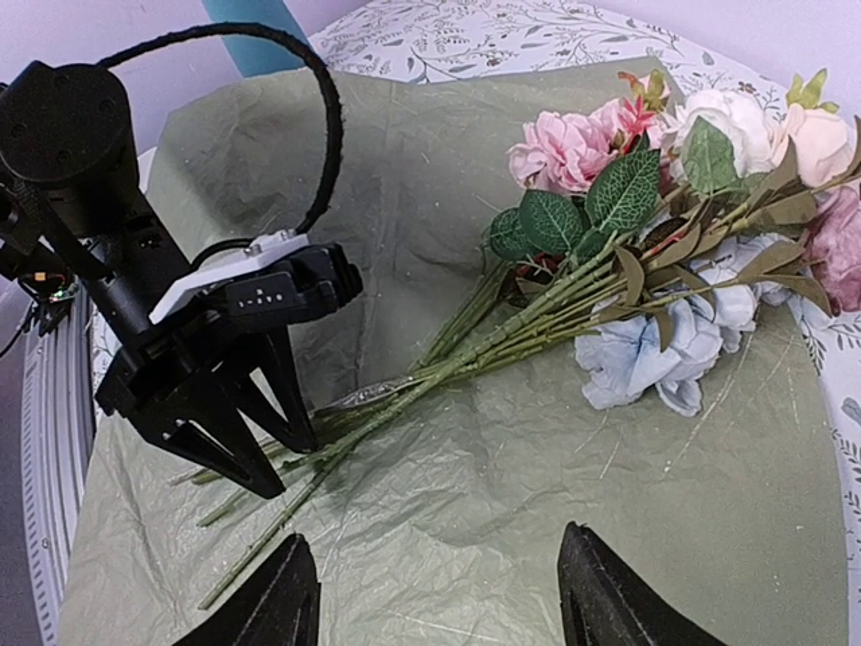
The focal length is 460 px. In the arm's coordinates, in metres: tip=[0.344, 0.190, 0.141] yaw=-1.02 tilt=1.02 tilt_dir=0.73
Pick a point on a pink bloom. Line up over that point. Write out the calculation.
Pink bloom: at (826, 241)
Spot straight below the gripper: (509, 562)
Error right in the image ≈ 0.170 m
Error up in the image ≈ 0.105 m
Image right, in the arm's axes = (cos(yaw), sin(yaw)) = (cos(-1.02), sin(-1.02)) = (0.523, -0.852)
Image up, in the arm's axes = (-sin(yaw), cos(yaw)) = (0.852, 0.523)
Move = error right × image right + error up × image up = 0.170 × (0.523, -0.852) + 0.105 × (0.852, 0.523) = (0.178, -0.090) m
New position = tip + move = (0.344, 0.190) + (0.178, -0.090) = (0.522, 0.100) m
Distance to move = √(0.178² + (-0.090)²) = 0.199 m
Lined up to begin with (within 0.02 m)? 0.199 ≥ 0.02, so no
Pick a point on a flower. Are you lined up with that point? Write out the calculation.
Flower: at (567, 151)
Spot straight below the gripper: (509, 562)
Error right in the image ≈ 0.061 m
Error up in the image ≈ 0.206 m
Image right, in the arm's axes = (cos(yaw), sin(yaw)) = (cos(-1.02), sin(-1.02)) = (0.523, -0.852)
Image up, in the arm's axes = (-sin(yaw), cos(yaw)) = (0.852, 0.523)
Move = error right × image right + error up × image up = 0.061 × (0.523, -0.852) + 0.206 × (0.852, 0.523) = (0.207, 0.056) m
New position = tip + move = (0.344, 0.190) + (0.207, 0.056) = (0.551, 0.246) m
Distance to move = √(0.207² + 0.056²) = 0.214 m
Lined up (within 0.02 m)? 0.214 ≥ 0.02, so no
